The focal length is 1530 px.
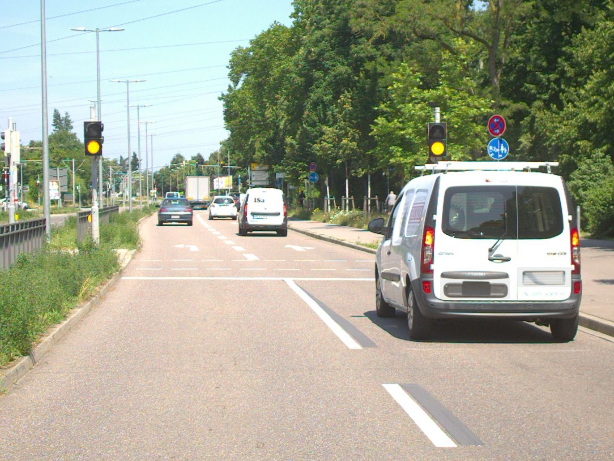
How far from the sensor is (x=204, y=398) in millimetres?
11459

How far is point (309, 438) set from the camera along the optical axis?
9.60m

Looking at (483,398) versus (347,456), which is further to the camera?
(483,398)

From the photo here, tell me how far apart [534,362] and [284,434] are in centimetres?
501

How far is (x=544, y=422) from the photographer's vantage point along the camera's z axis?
1047 centimetres

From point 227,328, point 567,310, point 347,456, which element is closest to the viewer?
point 347,456

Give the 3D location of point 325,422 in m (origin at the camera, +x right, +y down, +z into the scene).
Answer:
(0.12, 1.28, 10.32)

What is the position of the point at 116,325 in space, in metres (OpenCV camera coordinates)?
(-2.21, 1.09, 17.67)

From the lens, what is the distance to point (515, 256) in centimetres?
1534

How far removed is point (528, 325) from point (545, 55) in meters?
49.1

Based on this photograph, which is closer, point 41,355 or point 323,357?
point 41,355

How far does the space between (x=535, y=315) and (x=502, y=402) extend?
157 inches

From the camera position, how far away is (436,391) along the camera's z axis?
39.3 ft

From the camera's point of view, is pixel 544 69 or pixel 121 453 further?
pixel 544 69

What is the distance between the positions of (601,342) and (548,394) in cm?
443

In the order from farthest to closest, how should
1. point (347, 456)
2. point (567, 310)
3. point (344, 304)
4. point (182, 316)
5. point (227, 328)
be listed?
point (344, 304)
point (182, 316)
point (227, 328)
point (567, 310)
point (347, 456)

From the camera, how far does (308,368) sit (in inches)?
535

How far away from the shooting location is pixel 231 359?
14192mm

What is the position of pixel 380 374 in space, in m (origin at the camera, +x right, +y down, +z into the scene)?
(0.63, 1.22, 13.09)

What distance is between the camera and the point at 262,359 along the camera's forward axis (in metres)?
14.2

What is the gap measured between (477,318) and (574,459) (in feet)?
20.8

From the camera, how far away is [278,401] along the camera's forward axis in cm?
1133

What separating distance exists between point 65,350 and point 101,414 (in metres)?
4.30
